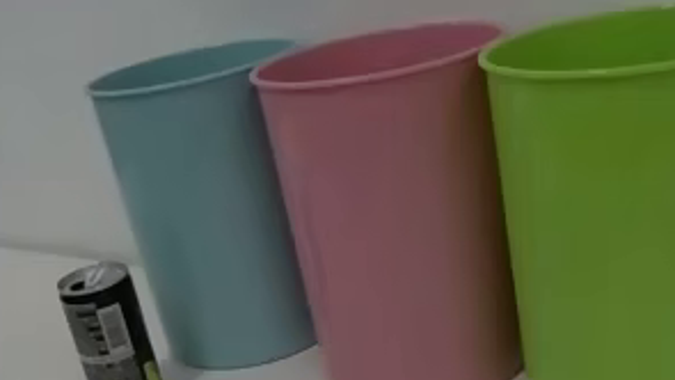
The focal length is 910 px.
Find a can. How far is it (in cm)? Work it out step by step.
Position in the image: (113, 342)
Opposite edges: (79, 350), (144, 328)
Apparent size = sqrt((144 - 79)^2 + (350 - 328)^2) = 69 px
Physical size ≈ 4.8 cm
Depth = focal length * physical size / apparent size = 910 * 4.8 / 69 = 63.3 cm
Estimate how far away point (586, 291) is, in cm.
45.4
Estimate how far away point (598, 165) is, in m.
0.41
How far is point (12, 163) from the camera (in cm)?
96.3
